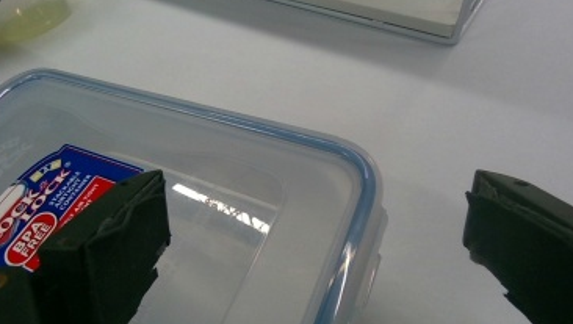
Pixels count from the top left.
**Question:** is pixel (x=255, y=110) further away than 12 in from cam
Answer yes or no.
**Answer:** no

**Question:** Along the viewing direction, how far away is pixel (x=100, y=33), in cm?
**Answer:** It's roughly 32.3 cm from the lens.

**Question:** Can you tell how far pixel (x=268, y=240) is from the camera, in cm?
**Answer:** Around 17.8 cm.

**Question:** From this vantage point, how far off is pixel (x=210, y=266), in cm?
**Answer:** That's 17.5 cm.

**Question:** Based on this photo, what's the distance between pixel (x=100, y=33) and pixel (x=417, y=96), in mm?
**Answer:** Looks like 292 mm.

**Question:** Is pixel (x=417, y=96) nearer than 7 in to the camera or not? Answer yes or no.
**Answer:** no

